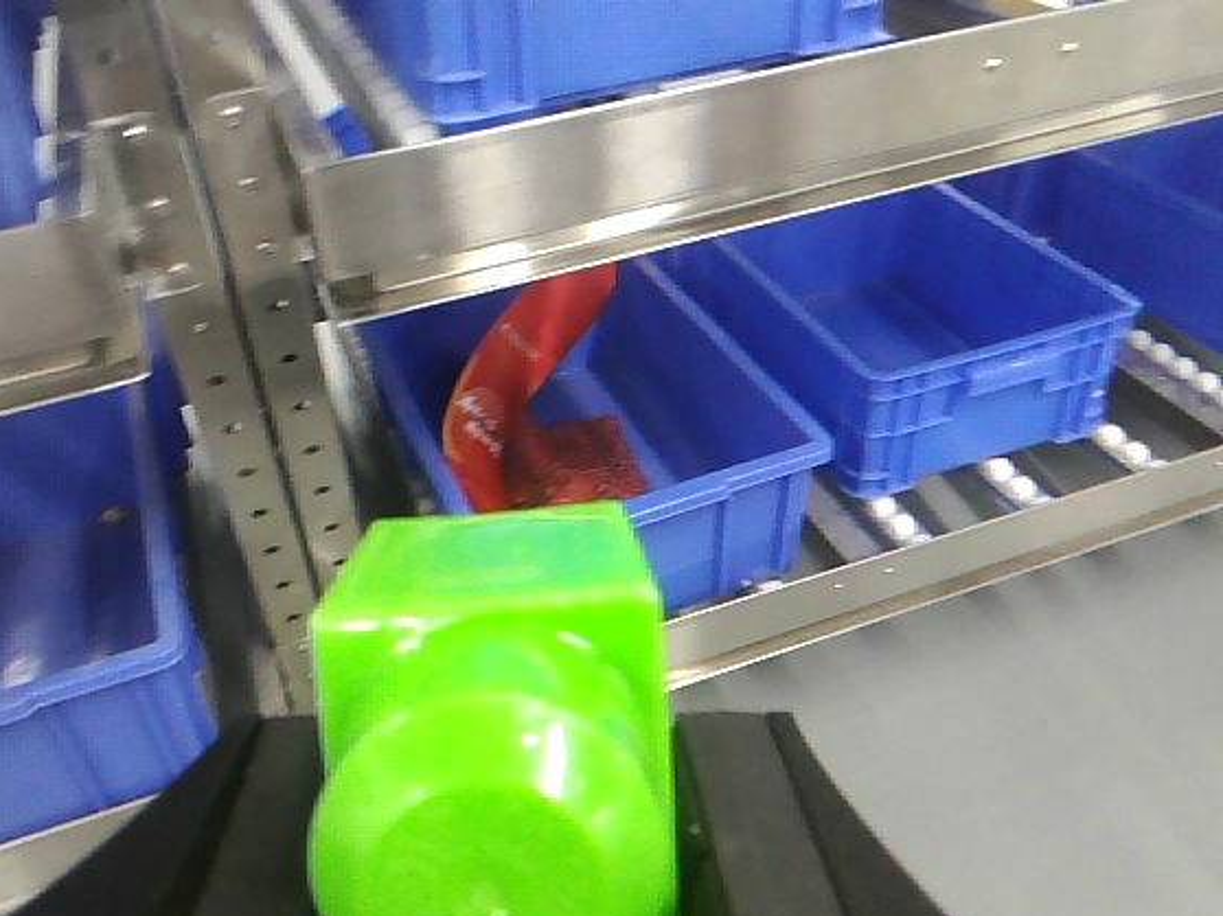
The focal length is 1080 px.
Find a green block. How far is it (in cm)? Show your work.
Position in the image: (485, 658)
Edges: (323, 785), (673, 774)
Size in the image = √((673 − 323)² + (785 − 774)²) = 350 px
Real size ≈ 3.1 cm
Distance from the camera = focal length × real size / size in the image = 1080 × 3.1 / 350 = 9.6 cm
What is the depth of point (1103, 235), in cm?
145.0
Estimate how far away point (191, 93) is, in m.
0.615
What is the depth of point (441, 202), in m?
0.685
